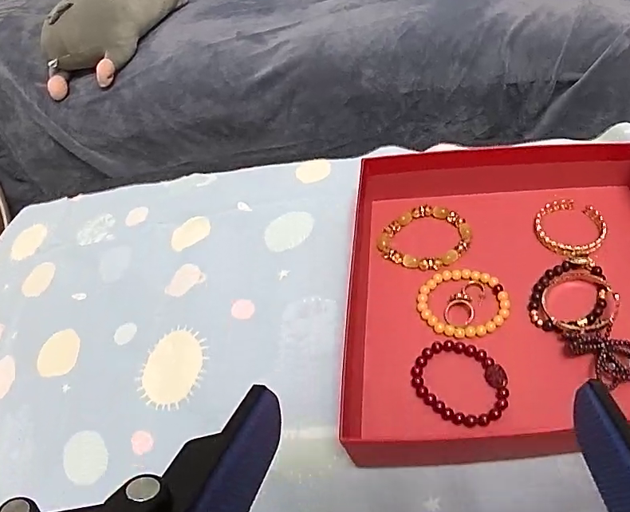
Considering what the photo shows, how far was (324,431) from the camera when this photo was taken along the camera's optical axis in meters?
0.298

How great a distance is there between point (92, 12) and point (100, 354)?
0.820m

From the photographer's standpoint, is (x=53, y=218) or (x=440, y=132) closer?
(x=53, y=218)

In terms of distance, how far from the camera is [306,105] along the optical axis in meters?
0.862

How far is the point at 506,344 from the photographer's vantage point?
30.5 cm

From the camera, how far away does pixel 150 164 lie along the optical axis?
3.228 feet

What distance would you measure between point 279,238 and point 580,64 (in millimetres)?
653

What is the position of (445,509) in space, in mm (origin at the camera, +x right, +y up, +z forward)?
(68, -145, 247)

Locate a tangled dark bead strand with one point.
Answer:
(615, 360)

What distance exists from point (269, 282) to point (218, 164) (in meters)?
0.633

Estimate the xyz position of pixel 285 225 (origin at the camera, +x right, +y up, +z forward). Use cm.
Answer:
(-2.6, 2.7, 43.4)

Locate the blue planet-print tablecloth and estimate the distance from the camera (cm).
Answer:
[120, 313], 41.2 cm

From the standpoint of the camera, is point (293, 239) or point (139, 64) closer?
point (293, 239)

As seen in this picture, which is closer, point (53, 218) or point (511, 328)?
point (511, 328)

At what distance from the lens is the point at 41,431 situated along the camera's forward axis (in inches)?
13.70

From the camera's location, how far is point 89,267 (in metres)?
0.465

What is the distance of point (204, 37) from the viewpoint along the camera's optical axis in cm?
92.1

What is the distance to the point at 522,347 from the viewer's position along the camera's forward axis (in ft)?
0.986

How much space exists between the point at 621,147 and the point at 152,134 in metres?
0.847
